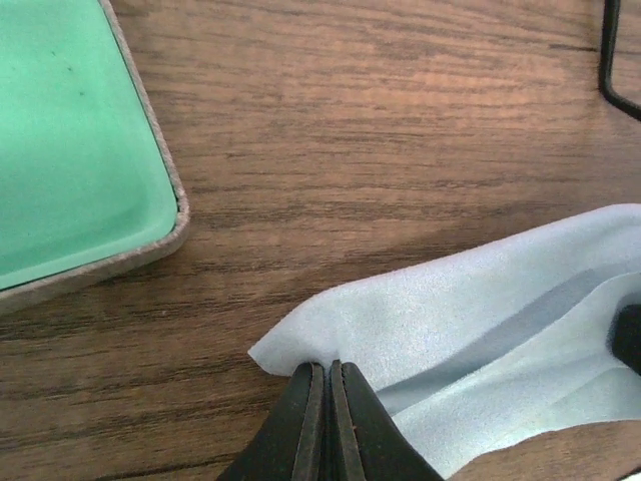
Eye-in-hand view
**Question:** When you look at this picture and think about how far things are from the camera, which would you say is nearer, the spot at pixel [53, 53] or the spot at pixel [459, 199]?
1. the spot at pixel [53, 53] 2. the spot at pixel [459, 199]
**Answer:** 1.

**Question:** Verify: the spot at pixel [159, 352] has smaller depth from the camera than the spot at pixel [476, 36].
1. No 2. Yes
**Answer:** 2.

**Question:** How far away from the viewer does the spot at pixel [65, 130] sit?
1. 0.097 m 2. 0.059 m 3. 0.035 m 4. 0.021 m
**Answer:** 1.

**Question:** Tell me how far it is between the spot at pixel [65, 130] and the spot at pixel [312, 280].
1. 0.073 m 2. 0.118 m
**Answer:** 1.

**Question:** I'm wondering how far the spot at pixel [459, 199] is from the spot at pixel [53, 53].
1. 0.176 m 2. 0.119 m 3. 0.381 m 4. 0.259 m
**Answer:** 2.

